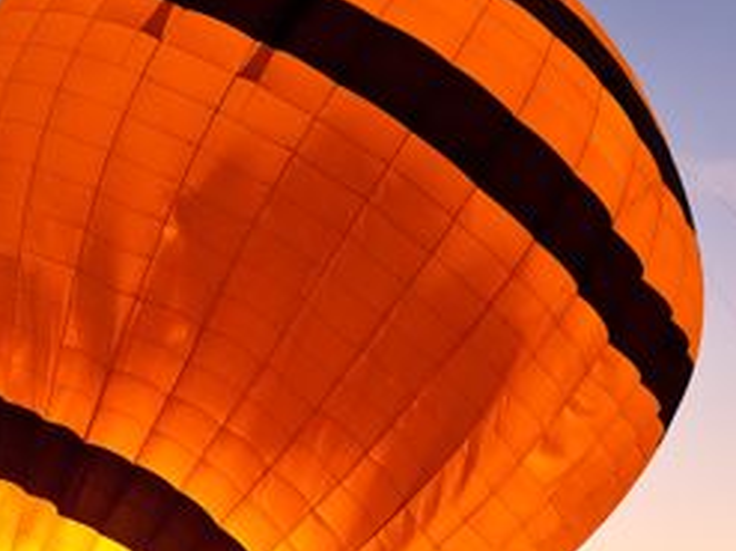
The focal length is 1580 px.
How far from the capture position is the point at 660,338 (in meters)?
21.5

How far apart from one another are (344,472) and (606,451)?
403cm

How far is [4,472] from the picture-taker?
64.1 ft

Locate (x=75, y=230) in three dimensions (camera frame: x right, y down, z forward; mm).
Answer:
(-3444, -506, 19532)

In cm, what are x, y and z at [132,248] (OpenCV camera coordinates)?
(-275, -29, 1924)

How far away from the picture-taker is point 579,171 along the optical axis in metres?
20.2

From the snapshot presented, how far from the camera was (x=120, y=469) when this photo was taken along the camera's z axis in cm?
1913

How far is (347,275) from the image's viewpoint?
62.4 feet

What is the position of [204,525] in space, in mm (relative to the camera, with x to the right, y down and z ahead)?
(-1967, 3016, 19213)

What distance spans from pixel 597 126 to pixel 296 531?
651cm

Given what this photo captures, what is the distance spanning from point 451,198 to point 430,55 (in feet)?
5.99

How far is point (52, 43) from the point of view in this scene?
67.8 feet

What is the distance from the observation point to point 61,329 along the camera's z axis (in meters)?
19.3

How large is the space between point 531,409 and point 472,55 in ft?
14.7

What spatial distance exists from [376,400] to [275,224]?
7.92 ft

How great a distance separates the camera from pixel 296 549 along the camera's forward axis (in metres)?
19.4

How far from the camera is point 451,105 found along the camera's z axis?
64.0 ft

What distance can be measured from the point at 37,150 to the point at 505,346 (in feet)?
20.2
